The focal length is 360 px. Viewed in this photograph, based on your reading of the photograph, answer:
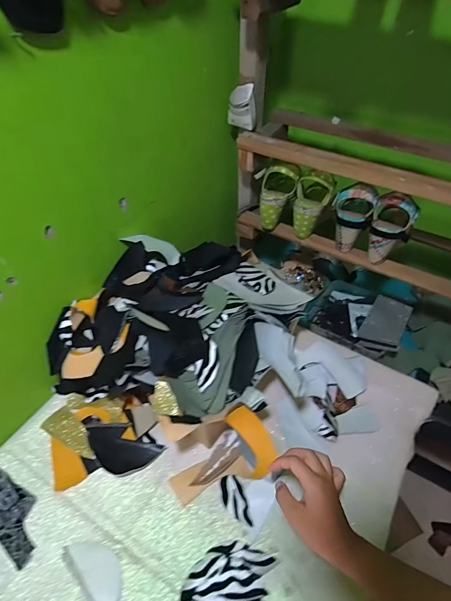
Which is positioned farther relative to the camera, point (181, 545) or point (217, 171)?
point (217, 171)

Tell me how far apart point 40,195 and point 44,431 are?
1.348ft

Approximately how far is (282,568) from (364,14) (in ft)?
3.587

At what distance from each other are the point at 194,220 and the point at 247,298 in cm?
31.3

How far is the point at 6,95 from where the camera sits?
416 mm

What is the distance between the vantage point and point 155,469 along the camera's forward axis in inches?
23.90

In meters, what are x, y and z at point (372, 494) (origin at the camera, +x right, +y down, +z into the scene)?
(0.232, 0.306, 0.561)

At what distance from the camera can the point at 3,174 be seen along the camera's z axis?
0.475m

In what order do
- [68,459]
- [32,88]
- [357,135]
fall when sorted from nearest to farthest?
[32,88] → [68,459] → [357,135]

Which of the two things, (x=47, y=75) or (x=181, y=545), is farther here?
(x=181, y=545)

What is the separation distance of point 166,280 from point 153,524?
38.7 centimetres

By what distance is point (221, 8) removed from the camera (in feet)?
2.094

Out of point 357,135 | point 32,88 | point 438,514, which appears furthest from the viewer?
point 438,514

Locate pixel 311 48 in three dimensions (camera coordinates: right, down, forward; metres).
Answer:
(0.215, -0.633, 0.893)

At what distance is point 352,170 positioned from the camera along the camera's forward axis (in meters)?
0.680

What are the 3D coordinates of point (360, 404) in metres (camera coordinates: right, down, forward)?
(0.253, 0.195, 0.667)

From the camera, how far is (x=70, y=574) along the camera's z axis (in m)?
0.502

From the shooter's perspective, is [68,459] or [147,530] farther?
[68,459]

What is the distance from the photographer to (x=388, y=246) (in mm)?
718

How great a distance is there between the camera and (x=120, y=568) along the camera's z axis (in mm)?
511

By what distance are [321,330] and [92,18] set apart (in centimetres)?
74.2

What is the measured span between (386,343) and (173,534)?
1.905 ft

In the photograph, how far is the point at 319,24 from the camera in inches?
33.57
